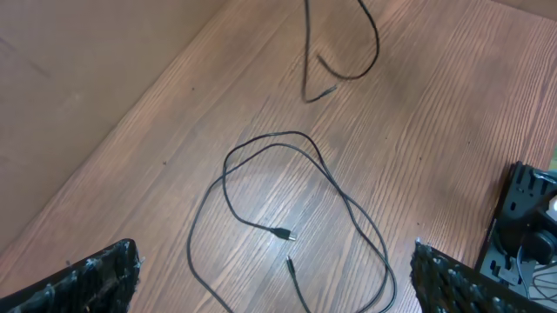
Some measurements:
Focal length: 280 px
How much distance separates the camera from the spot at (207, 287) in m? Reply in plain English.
The distance from the camera to the spot at (207, 287) is 0.492m.
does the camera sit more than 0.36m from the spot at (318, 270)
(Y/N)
Y.
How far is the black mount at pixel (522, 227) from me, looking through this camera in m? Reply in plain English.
The distance from the camera to the black mount at pixel (522, 227) is 0.385m.
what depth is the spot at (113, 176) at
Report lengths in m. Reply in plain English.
The distance between the lens and the spot at (113, 176) is 0.581m.
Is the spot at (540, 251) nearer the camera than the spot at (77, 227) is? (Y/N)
Y.
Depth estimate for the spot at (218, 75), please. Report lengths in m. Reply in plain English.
The distance between the lens and the spot at (218, 75) is 0.657m.
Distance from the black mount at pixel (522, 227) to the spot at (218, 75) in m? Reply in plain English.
The actual distance between the spot at (218, 75) and the black mount at pixel (522, 227) is close to 0.620m.
